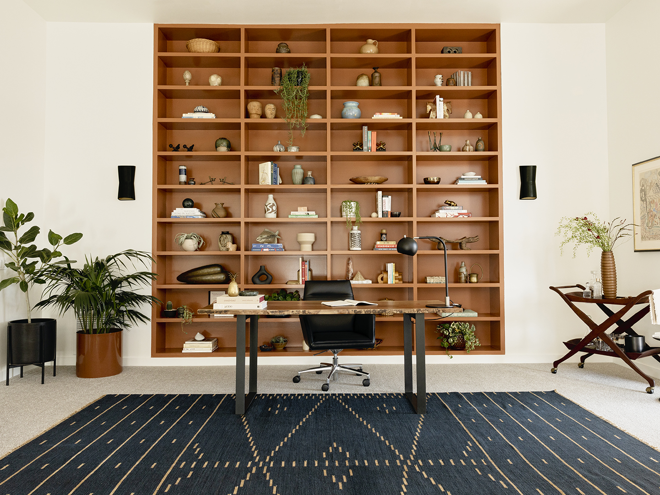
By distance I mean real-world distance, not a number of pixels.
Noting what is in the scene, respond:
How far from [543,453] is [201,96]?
14.9ft

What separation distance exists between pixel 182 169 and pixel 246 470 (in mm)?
3282

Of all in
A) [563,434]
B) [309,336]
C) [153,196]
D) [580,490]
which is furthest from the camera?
[153,196]

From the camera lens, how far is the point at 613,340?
3.63 meters

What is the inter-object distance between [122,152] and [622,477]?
4.89m

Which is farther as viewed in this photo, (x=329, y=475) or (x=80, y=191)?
(x=80, y=191)

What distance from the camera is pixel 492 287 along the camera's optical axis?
15.0ft

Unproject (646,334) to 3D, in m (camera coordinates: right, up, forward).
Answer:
(3.07, -0.85, 3.94)

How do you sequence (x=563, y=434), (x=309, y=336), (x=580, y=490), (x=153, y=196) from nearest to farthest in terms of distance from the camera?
(x=580, y=490)
(x=563, y=434)
(x=309, y=336)
(x=153, y=196)

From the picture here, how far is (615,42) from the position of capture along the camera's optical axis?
4297 millimetres

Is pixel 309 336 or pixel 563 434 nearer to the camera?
pixel 563 434

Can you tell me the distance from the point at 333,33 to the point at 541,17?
7.29 ft

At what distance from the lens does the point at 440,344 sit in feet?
15.1

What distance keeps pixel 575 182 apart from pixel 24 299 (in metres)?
5.89

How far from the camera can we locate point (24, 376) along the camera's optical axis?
12.7 ft

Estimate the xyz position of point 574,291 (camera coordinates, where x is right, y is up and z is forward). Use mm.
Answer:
(2632, -472, 4383)

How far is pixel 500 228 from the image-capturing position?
441 centimetres

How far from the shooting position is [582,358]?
4066 millimetres

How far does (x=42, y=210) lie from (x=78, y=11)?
2091mm

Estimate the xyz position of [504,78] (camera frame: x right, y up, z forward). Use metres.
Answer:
(1.92, 1.86, 4.47)

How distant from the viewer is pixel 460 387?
3.47m

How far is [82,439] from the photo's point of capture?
247 centimetres

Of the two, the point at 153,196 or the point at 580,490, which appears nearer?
the point at 580,490
